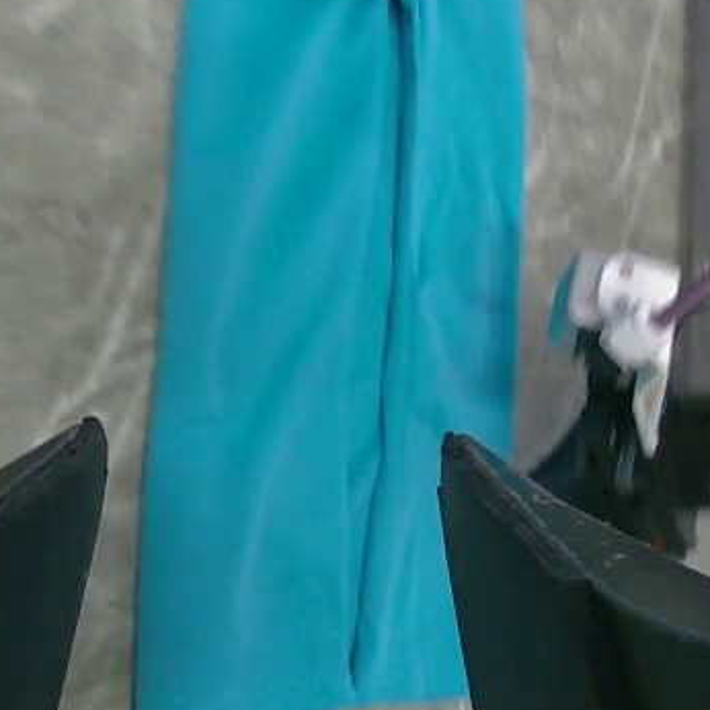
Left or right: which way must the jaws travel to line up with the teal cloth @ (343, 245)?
Right
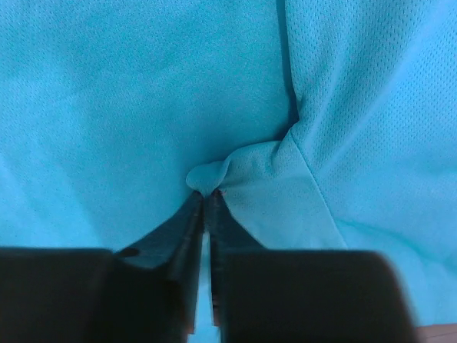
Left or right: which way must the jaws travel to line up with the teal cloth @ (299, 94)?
Right
